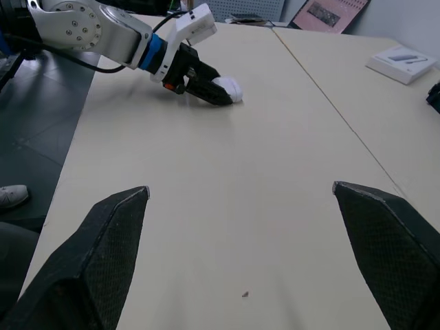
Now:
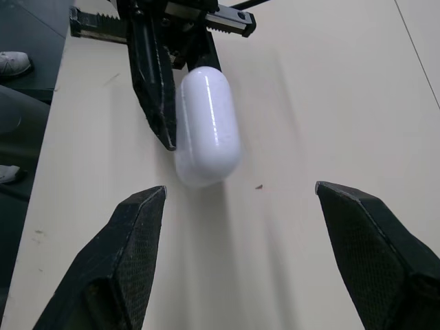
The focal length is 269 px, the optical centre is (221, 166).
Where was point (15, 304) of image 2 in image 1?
out of view
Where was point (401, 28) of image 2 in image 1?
[348, 130]
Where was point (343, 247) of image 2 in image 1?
on the gripper
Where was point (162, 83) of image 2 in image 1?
moved
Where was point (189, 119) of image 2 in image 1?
moved
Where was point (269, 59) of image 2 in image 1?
[240, 173]
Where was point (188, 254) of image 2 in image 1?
out of view
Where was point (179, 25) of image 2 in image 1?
moved
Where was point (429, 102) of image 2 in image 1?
[391, 187]
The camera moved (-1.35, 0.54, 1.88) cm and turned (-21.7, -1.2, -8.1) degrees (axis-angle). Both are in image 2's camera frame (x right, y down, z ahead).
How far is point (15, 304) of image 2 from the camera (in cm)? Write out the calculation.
Same point in image 1: out of view, so can't triangulate
Depth: about 15.7 cm
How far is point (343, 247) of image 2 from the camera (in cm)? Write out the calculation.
Same point in image 1: it moves with the camera, so can't triangulate
Depth: about 8.3 cm
